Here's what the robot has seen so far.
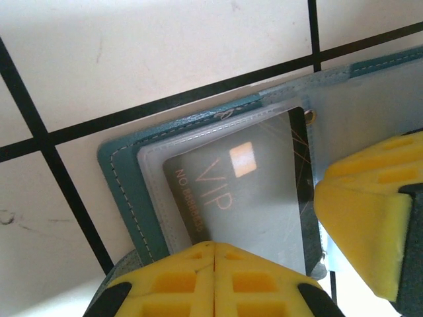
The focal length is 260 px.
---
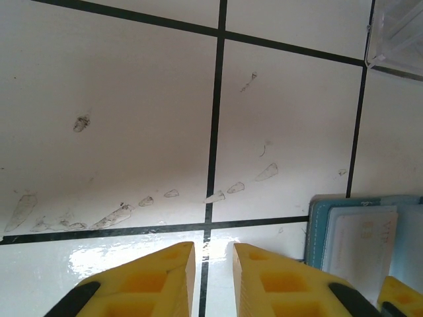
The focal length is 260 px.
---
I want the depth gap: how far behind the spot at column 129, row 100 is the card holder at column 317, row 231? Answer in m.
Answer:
~0.044m.
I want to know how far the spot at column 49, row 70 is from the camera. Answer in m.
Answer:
~0.107m.
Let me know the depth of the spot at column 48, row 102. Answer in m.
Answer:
~0.109m.
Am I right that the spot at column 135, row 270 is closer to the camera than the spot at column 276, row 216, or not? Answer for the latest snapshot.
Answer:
Yes.
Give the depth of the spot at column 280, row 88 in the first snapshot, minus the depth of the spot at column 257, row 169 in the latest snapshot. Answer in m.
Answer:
-0.051m.
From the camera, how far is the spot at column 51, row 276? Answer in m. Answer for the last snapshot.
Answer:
~0.119m.
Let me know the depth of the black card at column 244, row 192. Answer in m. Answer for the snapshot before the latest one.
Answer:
~0.096m.
